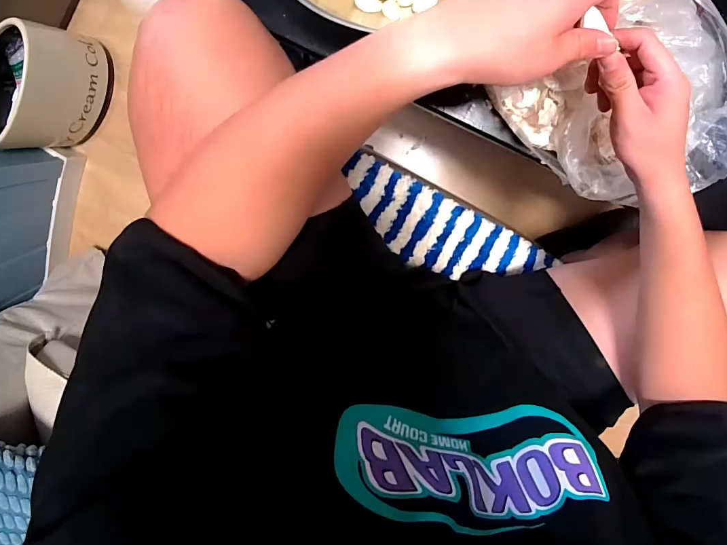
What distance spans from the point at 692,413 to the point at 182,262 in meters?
0.404

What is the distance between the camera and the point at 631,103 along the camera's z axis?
0.717 feet

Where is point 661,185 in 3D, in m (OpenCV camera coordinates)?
(0.207, -0.061, 0.235)

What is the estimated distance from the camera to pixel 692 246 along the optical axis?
0.812ft

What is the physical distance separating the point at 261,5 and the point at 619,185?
379 mm

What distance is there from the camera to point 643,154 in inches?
9.11

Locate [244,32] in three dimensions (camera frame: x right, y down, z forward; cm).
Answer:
(-10.0, -17.4, 26.9)

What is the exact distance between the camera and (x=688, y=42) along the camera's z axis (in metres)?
0.218

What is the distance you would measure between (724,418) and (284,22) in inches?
21.55

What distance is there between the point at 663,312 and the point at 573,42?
22.3 centimetres

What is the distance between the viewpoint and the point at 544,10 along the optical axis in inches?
6.96

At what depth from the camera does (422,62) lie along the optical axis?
193mm

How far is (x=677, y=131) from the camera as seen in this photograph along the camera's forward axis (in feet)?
0.699

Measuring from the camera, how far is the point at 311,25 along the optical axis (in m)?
0.340

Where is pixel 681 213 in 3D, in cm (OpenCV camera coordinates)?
(23.0, -4.1, 23.9)

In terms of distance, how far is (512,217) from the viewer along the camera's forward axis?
80.1cm
